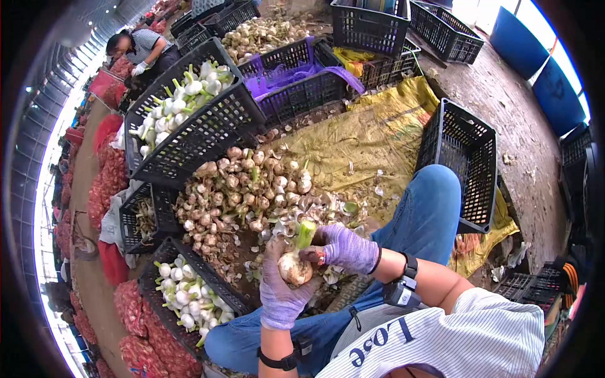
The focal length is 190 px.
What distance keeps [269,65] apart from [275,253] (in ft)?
2.854

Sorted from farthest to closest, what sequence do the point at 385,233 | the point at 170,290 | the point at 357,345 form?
the point at 170,290, the point at 385,233, the point at 357,345

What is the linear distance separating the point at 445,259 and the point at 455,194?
156mm

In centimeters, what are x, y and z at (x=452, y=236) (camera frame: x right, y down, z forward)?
(34.2, 9.9, 34.5)

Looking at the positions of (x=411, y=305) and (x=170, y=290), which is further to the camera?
(x=170, y=290)

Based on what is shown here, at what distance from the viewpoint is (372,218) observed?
2.272 feet

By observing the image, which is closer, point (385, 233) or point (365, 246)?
point (365, 246)

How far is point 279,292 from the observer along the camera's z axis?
0.269 metres

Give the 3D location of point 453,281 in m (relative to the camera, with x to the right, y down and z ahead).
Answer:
(0.257, 0.151, 0.234)

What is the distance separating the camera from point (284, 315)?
10.27 inches

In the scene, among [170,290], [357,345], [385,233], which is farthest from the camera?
[170,290]

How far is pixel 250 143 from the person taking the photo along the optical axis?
0.808 metres

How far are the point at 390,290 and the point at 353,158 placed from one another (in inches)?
23.90

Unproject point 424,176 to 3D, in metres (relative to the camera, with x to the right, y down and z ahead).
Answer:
(0.270, -0.041, 0.378)

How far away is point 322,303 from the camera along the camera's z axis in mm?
605

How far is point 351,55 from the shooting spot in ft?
2.186

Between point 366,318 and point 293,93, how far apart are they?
0.773m

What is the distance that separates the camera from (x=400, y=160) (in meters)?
0.747

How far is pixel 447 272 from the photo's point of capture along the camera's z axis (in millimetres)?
248

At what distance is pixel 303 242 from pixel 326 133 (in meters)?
0.625

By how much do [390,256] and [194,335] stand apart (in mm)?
821

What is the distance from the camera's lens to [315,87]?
70.6 centimetres

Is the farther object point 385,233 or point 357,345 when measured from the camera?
point 385,233
